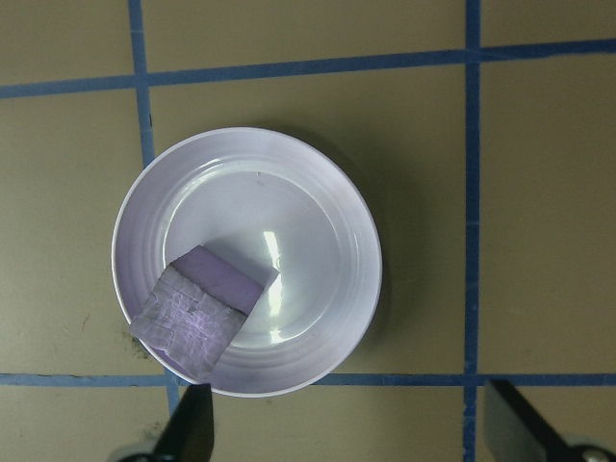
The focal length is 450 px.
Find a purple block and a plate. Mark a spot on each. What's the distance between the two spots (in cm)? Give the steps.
Purple block: pixel (221, 279), depth ≈ 32.2 cm
Plate: pixel (253, 194), depth ≈ 33.7 cm
Gap across the image ≈ 6.6 cm
Depth gap = 33.7 - 32.2 = 1.5 cm
Distance = √(gap across the image² + depth gap²) = √(6.6² + 1.5²) = 6.8 cm
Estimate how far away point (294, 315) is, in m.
0.349
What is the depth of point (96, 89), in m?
0.341
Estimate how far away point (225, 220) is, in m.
0.343
